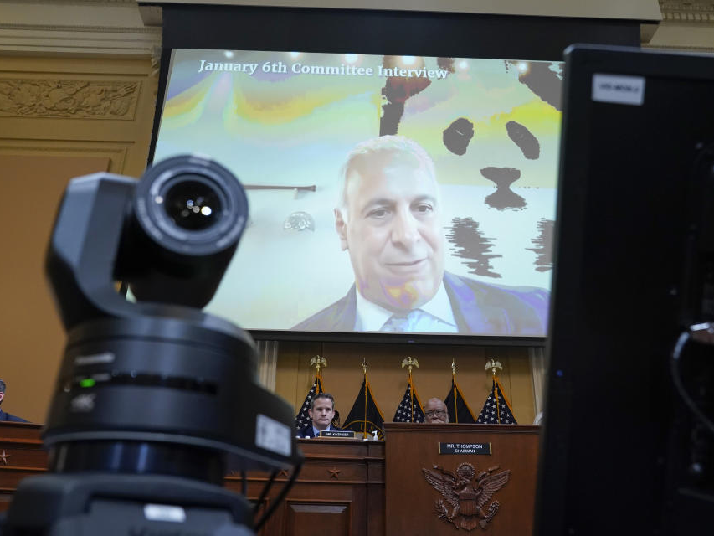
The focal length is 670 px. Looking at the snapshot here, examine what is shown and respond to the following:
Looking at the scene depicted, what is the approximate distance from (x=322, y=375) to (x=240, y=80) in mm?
2360

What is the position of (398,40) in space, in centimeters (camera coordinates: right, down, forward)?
(33, -181, 534)

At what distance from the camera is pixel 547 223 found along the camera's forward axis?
4811 mm

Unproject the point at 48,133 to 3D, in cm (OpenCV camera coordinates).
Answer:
(-264, -115, 569)

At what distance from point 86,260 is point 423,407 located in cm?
439

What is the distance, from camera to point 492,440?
3012 millimetres

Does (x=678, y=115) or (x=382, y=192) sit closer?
(x=678, y=115)

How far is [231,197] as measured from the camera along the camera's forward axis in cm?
66

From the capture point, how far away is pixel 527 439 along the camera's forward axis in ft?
9.97

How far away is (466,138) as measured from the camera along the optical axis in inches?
199

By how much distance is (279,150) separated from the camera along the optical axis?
16.4ft

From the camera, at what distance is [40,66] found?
19.7 ft

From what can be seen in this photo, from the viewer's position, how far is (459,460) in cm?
295

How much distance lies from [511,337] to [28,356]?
11.6ft

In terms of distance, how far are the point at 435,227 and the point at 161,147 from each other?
2107mm

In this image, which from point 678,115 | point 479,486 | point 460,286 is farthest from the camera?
point 460,286

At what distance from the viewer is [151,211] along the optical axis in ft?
2.03

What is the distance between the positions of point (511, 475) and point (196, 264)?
8.69ft

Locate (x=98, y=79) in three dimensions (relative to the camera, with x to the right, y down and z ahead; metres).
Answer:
(-2.32, -1.69, 5.98)

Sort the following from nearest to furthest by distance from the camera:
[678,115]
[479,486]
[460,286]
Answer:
[678,115]
[479,486]
[460,286]

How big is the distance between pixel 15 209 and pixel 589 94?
563cm

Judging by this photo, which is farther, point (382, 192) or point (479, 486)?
point (382, 192)
